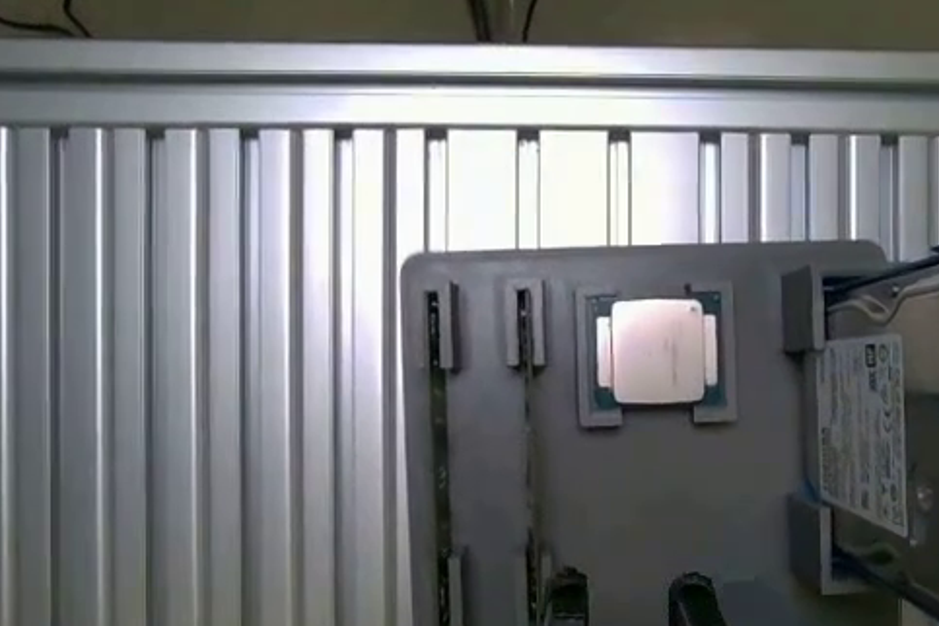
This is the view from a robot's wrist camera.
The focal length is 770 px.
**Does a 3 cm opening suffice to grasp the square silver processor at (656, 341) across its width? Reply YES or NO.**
NO.

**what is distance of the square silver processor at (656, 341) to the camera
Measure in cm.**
31 cm.

